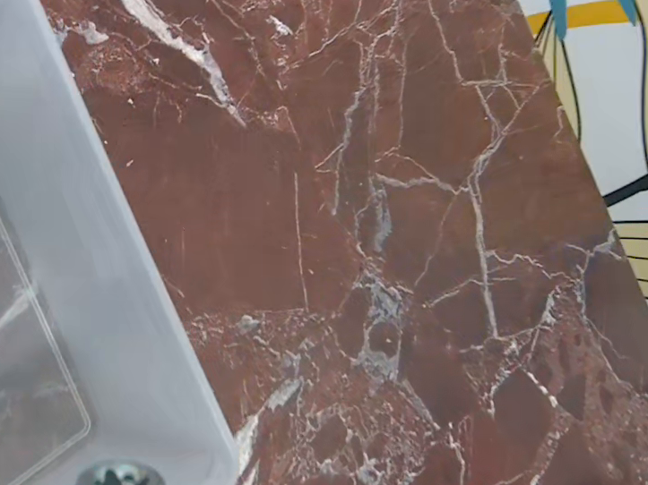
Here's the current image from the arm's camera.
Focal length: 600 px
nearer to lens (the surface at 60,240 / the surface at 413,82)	the surface at 60,240
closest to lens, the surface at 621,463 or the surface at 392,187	the surface at 392,187
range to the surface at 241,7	29.1 centimeters
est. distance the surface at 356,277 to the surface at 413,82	12.2 centimeters
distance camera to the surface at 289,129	30.2 centimeters
